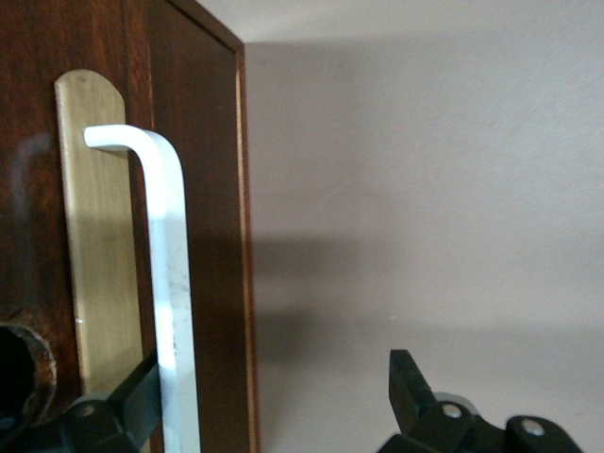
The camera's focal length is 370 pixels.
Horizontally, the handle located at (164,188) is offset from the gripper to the left.
